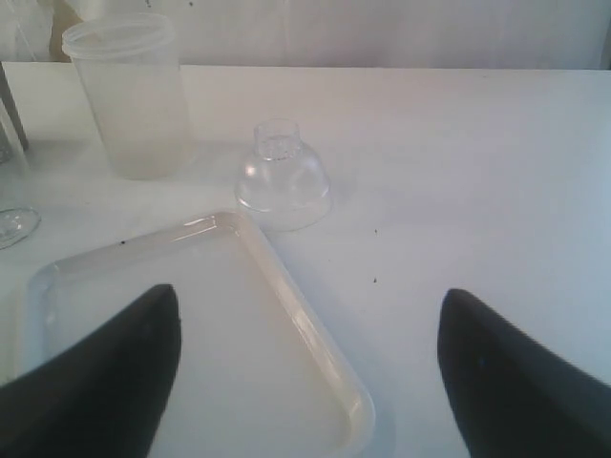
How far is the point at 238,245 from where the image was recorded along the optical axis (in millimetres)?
388

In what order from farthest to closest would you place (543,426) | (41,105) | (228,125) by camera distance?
(41,105), (228,125), (543,426)

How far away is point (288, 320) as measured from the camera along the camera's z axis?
32.1cm

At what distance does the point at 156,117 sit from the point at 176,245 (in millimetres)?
135

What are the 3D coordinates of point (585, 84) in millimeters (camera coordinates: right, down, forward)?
(359, -160, 607)

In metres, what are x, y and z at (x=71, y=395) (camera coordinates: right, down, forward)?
(-0.035, 0.028, 0.071)

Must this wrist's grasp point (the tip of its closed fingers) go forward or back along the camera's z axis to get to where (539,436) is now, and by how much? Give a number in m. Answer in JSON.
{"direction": "back", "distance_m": 0.046}

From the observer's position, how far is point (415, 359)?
0.289m

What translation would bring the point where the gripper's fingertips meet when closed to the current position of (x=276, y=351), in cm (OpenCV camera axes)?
(-1.9, 5.7, 18.0)

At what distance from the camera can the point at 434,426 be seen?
255 millimetres

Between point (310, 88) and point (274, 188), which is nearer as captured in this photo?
point (274, 188)

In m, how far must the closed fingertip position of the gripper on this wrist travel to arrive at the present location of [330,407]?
0.167

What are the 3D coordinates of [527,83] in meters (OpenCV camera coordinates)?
(0.292, -0.166, 0.622)

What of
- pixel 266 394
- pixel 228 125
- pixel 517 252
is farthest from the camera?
pixel 228 125

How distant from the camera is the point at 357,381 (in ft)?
0.892

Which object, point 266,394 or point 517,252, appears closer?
point 266,394

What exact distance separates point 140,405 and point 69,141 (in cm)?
55.1

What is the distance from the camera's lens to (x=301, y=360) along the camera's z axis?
294mm

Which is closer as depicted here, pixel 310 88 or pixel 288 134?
pixel 288 134

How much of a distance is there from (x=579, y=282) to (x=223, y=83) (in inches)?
21.33

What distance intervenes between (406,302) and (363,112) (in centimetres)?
32.0

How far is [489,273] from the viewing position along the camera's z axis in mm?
345

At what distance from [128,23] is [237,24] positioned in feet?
1.023

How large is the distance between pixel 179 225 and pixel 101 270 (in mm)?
69

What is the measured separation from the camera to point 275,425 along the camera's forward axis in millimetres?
261

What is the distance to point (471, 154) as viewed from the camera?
1.592ft

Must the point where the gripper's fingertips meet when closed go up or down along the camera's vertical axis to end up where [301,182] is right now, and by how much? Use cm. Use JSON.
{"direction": "up", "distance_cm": 5.7}
